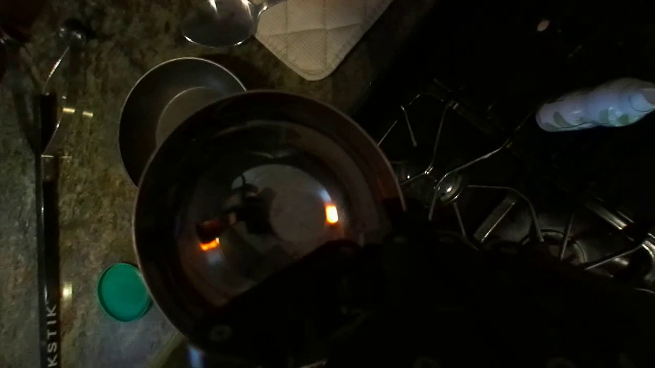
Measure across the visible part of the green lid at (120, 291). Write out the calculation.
Physical span: about 8.5 cm
Edge pixels: (110, 266), (133, 320)
Span in the image = sqrt((133 - 110)^2 + (320 - 266)^2) = 59 px
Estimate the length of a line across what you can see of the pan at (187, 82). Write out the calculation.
Physical span: about 17.7 cm
Edge pixels: (119, 147), (216, 63)
Span in the image = sqrt((216 - 119)^2 + (147 - 63)^2) = 128 px
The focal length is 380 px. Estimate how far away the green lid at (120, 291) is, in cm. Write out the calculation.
Depth = focal length * physical span / span in the image = 380 * 8.5 / 59 = 54.7 cm
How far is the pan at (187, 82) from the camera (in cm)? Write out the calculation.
Depth = focal length * physical span / span in the image = 380 * 17.7 / 128 = 52.5 cm
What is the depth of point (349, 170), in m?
0.200
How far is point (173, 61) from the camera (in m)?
0.508
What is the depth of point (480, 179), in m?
0.578
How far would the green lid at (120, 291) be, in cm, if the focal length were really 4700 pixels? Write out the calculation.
Depth = focal length * physical span / span in the image = 4700 * 8.5 / 59 = 677.1 cm
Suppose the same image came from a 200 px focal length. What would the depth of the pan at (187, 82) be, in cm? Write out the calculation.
Depth = focal length * physical span / span in the image = 200 * 17.7 / 128 = 27.7 cm
